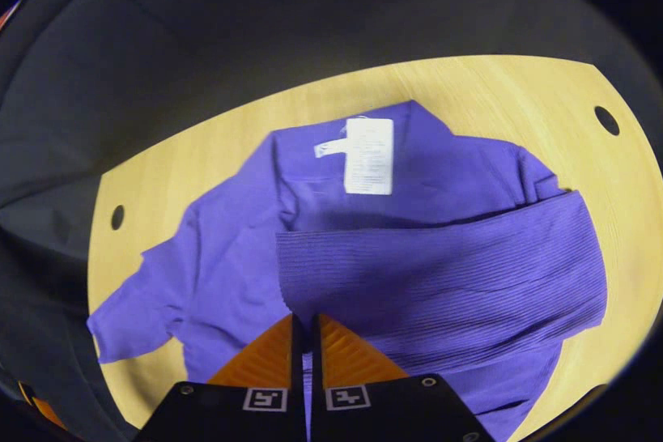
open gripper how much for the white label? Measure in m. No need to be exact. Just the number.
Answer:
0.05
